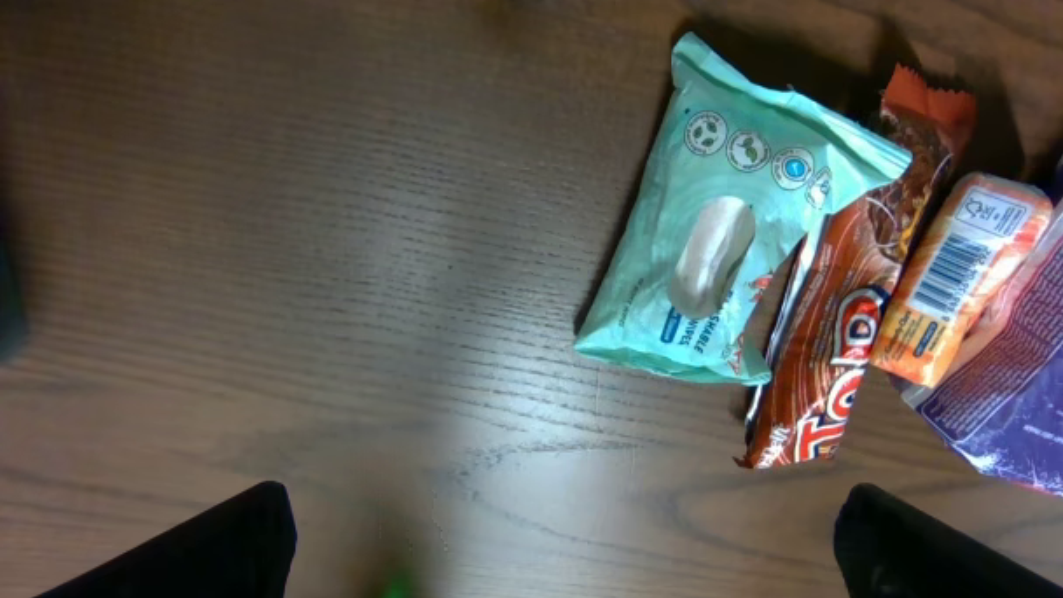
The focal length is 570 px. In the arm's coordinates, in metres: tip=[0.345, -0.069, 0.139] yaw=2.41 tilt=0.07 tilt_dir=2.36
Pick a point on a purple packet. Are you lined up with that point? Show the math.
Purple packet: pixel (1020, 410)
Spot straight below the gripper: (536, 234)
Error right in the image ≈ 0.177 m
Error up in the image ≈ -0.051 m
Image right, in the arm's axes = (cos(yaw), sin(yaw)) = (cos(2.41), sin(2.41)) = (-0.744, 0.668)
Image up, in the arm's axes = (-sin(yaw), cos(yaw)) = (-0.668, -0.744)
Move = error right * image right + error up * image up = 0.177 * (-0.744, 0.668) + (-0.051) * (-0.668, -0.744) = (-0.098, 0.156) m
Target = tip + move = (0.345, -0.069) + (-0.098, 0.156) = (0.247, 0.087) m
Length of the move = sqrt((-0.098)^2 + 0.156^2) = 0.184 m
Lined up (within 0.02 m)? 0.184 >= 0.02, so no
